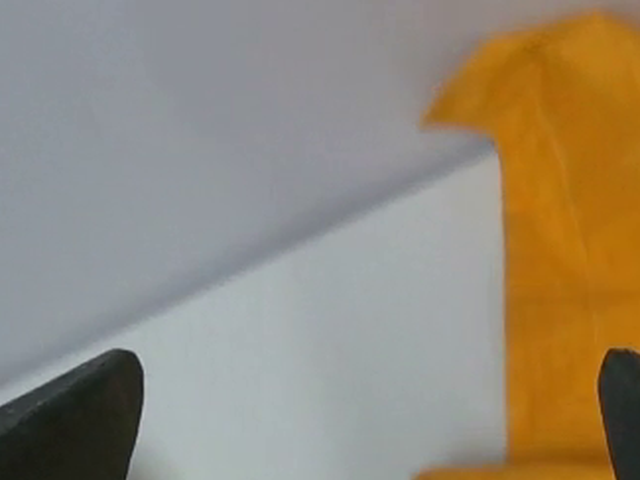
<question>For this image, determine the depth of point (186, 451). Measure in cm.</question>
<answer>49.3 cm from the camera.</answer>
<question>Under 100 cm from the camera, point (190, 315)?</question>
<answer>Yes</answer>
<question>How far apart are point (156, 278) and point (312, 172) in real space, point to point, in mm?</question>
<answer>It comes to 146 mm.</answer>
